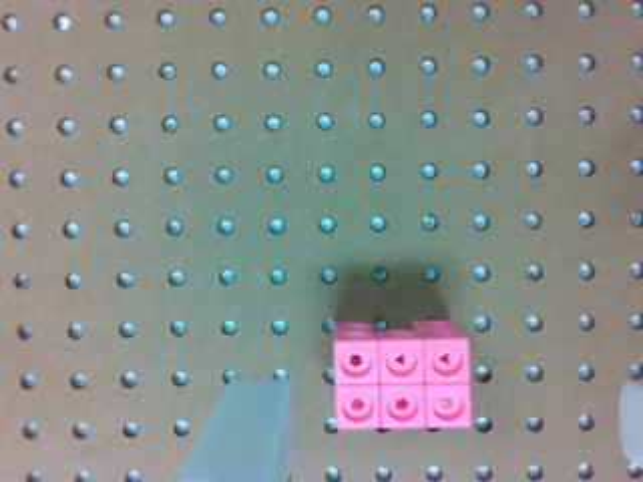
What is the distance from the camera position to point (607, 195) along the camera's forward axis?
30.1 cm

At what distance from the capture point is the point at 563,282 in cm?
30.4

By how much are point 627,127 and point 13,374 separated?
325mm

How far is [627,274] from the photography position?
30.3cm

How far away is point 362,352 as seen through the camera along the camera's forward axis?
26.8 cm

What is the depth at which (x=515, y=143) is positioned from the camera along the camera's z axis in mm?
300

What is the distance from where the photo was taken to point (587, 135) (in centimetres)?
30.0

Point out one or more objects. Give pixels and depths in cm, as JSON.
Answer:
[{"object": "pink block", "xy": [402, 386], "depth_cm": 26.7}]

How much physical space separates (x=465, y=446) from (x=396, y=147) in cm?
15.3

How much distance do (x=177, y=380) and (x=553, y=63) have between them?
24.1cm

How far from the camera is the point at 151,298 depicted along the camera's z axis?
30.7 cm

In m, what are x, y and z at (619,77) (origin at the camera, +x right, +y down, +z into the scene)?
(0.142, -0.078, 0.298)

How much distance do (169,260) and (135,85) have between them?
0.086m

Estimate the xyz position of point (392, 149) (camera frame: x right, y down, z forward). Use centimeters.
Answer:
(3.4, -4.4, 30.1)

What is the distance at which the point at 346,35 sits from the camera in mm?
298
